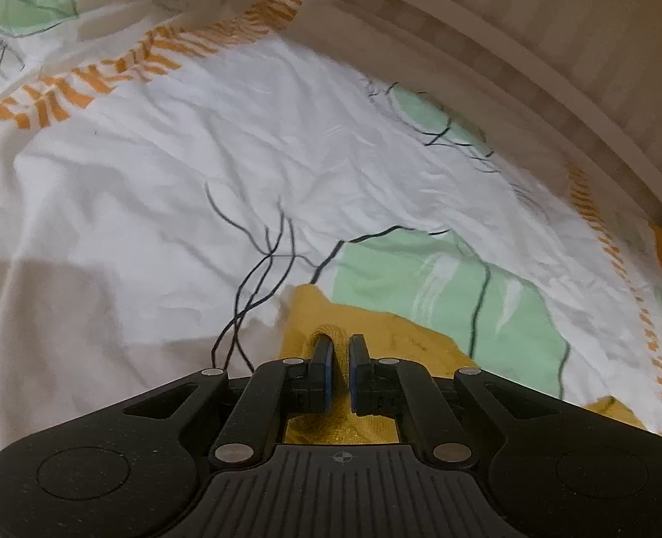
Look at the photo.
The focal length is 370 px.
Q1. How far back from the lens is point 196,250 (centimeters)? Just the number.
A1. 21.2

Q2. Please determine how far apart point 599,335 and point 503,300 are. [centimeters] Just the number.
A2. 17.4

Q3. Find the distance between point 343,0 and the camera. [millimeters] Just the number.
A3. 801

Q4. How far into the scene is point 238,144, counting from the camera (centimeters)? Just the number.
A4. 30.7

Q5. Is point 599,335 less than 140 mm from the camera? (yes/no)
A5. No.

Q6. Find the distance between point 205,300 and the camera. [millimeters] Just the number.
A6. 191

